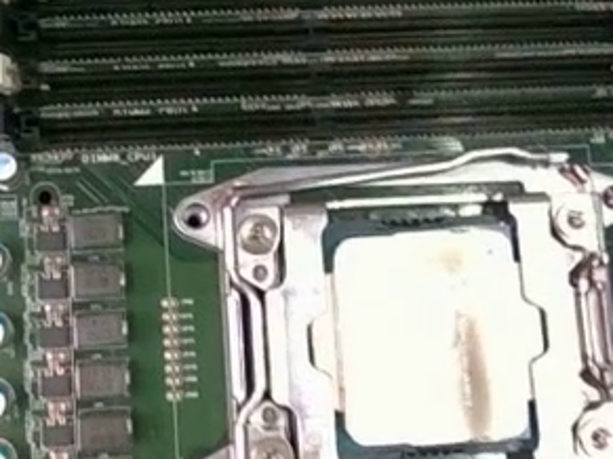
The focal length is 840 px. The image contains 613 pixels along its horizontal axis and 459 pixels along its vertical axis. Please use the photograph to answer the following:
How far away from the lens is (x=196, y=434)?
0.582 feet

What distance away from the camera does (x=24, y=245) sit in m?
0.175

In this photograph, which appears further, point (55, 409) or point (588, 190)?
point (588, 190)

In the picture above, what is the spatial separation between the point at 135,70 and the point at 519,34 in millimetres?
88

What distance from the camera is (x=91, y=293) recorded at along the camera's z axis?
17.0 cm

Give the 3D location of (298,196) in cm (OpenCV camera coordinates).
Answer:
(-0.2, -0.7, 18.5)

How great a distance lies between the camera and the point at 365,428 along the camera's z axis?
17.7cm

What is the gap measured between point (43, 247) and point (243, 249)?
0.043 metres

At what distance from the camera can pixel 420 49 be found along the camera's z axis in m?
0.196

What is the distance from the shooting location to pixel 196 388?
0.178 m

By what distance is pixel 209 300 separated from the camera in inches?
7.13

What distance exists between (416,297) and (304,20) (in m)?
0.066

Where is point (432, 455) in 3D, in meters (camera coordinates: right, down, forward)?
(0.026, 0.047, 0.181)

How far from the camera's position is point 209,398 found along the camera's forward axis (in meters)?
0.179

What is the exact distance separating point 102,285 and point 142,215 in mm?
19

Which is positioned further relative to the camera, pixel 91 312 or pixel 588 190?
pixel 588 190

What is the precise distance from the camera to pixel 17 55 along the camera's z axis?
169mm

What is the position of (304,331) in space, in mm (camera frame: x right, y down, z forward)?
(-1, 21, 178)

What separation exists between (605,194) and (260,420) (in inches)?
3.71

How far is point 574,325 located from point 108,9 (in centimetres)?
12.3
